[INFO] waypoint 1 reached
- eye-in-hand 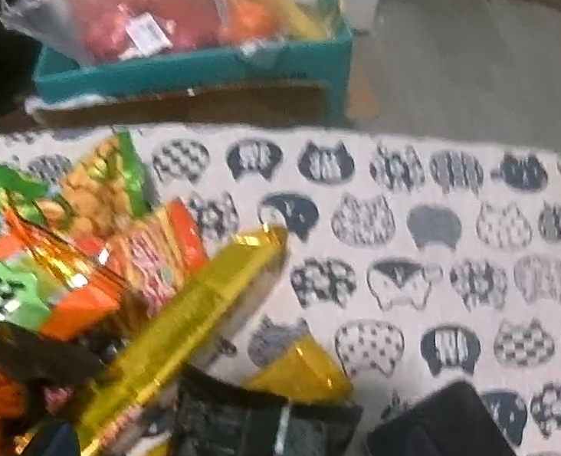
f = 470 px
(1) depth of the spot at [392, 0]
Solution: 131.1 cm
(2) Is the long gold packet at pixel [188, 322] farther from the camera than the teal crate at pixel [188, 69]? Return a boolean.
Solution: false
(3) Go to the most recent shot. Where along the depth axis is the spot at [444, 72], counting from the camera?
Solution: 107.7 cm
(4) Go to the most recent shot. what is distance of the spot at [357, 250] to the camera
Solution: 30.8 cm
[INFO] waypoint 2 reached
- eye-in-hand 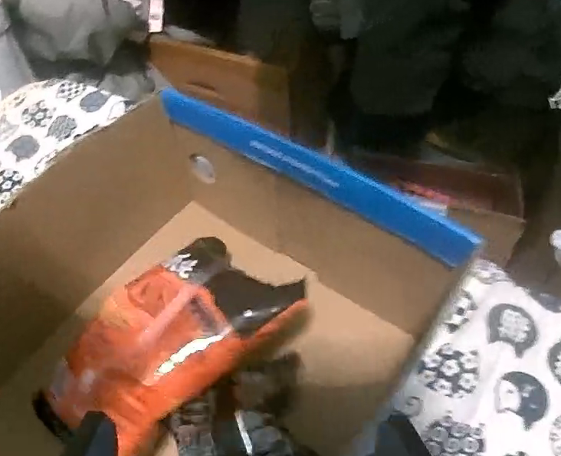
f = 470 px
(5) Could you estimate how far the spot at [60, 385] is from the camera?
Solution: 23.6 cm
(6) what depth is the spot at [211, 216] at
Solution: 37.4 cm
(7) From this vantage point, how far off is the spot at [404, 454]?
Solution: 9.2 cm
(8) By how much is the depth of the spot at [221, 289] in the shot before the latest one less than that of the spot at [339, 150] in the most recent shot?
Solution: 62.7 cm
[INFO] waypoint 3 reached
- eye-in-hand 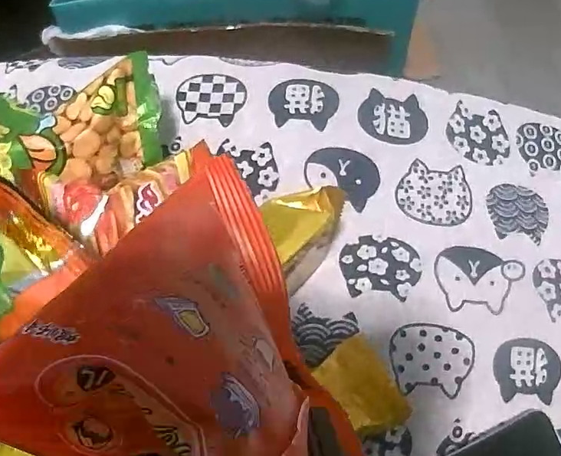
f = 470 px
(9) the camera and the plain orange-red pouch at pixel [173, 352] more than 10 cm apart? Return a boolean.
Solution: false
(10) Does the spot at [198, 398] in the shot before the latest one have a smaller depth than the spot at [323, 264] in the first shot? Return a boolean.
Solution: true
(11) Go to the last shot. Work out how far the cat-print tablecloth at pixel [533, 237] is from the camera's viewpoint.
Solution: 23.3 cm
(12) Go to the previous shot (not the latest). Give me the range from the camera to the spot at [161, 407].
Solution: 23.0 cm
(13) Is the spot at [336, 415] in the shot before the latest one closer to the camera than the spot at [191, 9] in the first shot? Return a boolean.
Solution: true
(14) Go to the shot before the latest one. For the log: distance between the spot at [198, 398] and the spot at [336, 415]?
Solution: 8.6 cm
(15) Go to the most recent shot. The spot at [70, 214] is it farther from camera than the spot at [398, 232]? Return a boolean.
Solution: false
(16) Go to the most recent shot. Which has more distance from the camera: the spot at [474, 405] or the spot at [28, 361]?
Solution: the spot at [474, 405]
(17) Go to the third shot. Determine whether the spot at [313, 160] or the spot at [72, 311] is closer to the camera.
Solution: the spot at [72, 311]
